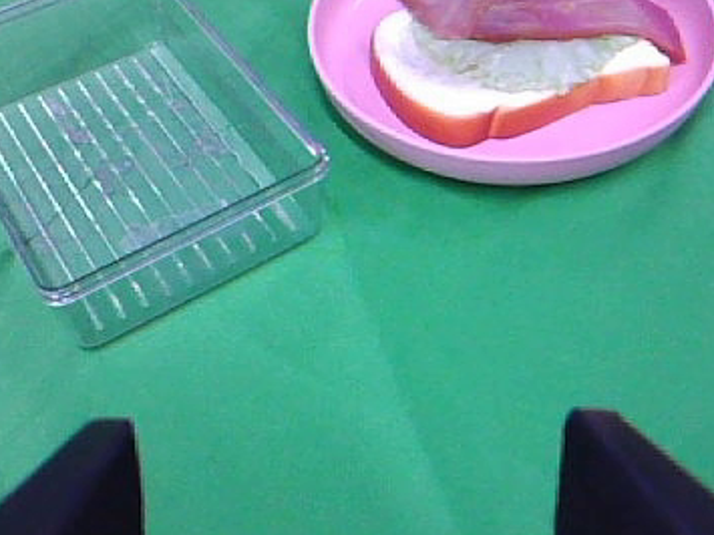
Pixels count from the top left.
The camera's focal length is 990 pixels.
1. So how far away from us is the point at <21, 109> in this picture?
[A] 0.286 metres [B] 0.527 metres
B
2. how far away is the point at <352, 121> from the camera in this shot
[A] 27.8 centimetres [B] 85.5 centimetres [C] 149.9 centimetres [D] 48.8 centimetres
D
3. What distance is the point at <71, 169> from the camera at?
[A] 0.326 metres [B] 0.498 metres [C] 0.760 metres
B
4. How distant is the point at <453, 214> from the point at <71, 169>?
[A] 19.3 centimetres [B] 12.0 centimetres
A
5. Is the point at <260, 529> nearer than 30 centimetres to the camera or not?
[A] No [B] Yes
A
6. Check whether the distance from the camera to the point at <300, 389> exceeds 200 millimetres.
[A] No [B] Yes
B
